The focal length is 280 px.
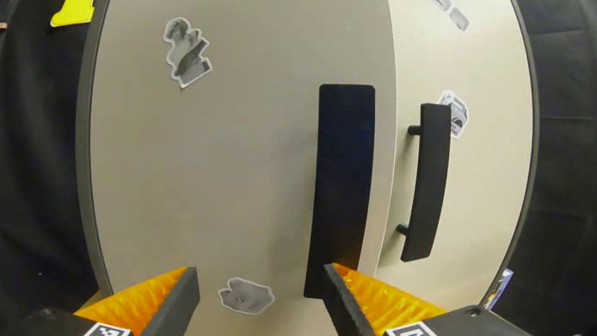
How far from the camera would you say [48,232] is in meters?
0.558

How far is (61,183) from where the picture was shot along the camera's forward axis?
565 millimetres

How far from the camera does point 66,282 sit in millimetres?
590

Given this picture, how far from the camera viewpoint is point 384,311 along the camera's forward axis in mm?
103

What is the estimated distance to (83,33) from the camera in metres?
0.513

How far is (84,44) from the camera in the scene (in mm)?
523

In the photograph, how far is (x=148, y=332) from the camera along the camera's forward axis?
0.078m

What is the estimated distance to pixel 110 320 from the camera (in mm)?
79

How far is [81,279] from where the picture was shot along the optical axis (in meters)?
0.616
